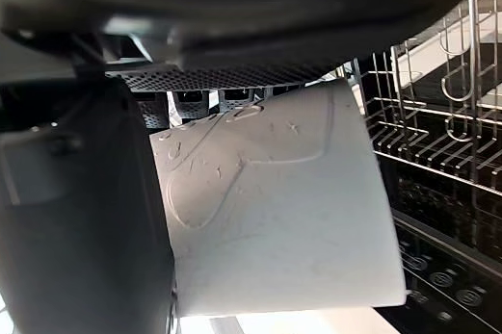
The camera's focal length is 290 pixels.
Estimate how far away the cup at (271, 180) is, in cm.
8.6
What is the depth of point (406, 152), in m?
0.439
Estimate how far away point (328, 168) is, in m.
0.080
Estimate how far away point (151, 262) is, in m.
0.064
